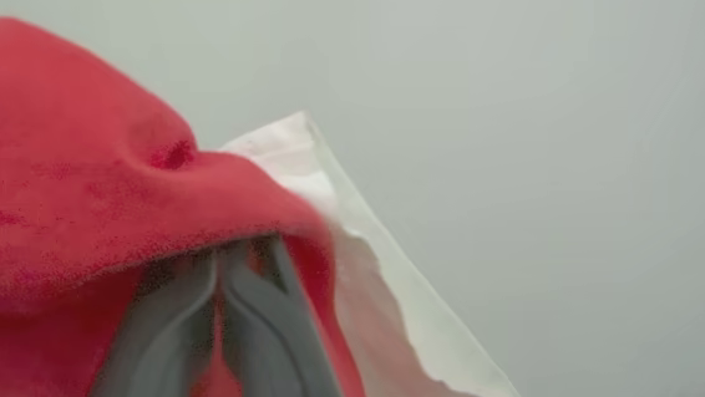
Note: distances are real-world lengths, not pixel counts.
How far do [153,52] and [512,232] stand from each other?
0.459m

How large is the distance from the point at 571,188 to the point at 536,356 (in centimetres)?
19.6

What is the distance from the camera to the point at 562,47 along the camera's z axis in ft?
1.865

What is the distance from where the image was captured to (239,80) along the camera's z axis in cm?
69.2

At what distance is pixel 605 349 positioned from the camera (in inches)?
26.34

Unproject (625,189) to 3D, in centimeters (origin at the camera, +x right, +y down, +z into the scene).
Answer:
(23.7, -1.0, 60.0)

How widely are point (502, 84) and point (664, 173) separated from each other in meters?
0.154

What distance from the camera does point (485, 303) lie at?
69.6 cm

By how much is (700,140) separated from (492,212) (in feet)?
0.602

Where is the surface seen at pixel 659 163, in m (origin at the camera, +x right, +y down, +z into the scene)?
(0.257, -0.032, 0.581)

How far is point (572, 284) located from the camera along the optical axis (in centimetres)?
65.3

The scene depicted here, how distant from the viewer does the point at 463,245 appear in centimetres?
67.7

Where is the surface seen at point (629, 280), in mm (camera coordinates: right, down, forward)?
(251, 75, 633)

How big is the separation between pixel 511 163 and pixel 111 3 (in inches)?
19.84

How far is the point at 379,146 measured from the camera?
665mm

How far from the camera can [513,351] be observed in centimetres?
70.6

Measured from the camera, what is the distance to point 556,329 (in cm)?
68.0
